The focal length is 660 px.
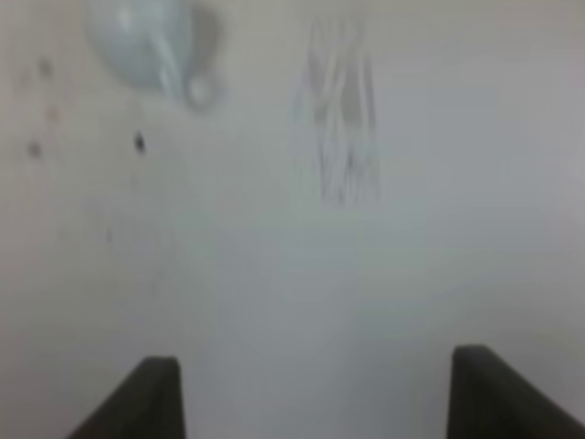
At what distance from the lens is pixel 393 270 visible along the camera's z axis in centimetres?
39.2

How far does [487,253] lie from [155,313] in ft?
0.65

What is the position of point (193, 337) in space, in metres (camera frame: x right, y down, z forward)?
(-0.056, 0.066, 0.372)

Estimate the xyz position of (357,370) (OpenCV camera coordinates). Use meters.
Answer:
(0.035, 0.082, 0.361)

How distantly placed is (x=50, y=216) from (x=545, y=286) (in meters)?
0.30

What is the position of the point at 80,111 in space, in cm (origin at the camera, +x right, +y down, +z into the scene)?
(-14.5, -7.4, 45.6)

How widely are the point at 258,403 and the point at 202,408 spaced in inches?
1.17

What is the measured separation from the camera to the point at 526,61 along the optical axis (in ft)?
1.55

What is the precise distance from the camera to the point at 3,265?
397 mm

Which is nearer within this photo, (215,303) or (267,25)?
(215,303)

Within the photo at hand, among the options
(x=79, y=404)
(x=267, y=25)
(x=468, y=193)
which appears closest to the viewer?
(x=79, y=404)

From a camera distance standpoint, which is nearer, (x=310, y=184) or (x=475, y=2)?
(x=310, y=184)

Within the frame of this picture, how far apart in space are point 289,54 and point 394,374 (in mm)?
244

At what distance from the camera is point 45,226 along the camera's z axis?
410 mm

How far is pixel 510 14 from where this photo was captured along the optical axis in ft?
1.62

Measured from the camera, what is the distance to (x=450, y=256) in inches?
15.59

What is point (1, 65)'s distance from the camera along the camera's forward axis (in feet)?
1.57

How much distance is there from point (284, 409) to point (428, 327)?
0.09m

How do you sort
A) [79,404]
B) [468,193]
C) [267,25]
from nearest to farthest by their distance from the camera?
[79,404]
[468,193]
[267,25]

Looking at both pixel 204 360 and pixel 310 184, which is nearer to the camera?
pixel 204 360

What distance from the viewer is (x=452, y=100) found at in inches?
17.93

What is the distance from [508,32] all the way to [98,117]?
298 millimetres

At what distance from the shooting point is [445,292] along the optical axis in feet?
1.26
